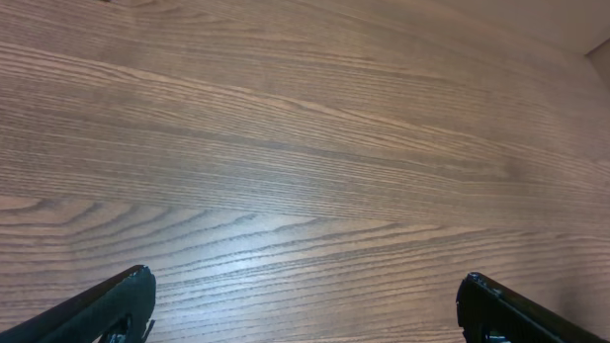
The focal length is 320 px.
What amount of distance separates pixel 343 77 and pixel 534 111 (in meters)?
0.45

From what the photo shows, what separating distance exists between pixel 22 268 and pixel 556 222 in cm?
67.7

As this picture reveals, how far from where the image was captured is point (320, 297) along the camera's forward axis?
1.049 ft

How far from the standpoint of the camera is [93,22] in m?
0.37

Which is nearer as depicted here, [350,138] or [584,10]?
[350,138]

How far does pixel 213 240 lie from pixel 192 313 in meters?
0.07

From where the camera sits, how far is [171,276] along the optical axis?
28.1 cm

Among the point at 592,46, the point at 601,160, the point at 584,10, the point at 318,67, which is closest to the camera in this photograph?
the point at 318,67

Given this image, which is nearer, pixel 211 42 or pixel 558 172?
pixel 211 42

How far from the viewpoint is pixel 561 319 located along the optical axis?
0.212 ft

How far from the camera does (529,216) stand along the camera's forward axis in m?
0.49

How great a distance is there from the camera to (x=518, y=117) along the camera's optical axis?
615 mm

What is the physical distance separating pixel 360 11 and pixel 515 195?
0.41 meters

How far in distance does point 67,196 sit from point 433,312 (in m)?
0.39

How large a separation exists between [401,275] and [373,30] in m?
0.42

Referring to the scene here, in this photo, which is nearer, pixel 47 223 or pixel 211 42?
pixel 47 223

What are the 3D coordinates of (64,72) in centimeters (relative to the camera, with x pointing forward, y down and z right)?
(32.8, -10.2, -24.7)

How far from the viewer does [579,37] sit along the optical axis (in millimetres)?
838

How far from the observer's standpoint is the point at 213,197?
326 mm

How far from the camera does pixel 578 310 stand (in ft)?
1.44

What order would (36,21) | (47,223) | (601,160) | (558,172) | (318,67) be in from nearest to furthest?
(47,223), (36,21), (318,67), (558,172), (601,160)

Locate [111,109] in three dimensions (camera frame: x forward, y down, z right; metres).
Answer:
(0.329, -0.064, -0.199)

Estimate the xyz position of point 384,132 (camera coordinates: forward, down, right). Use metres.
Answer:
(0.458, -0.055, 0.113)
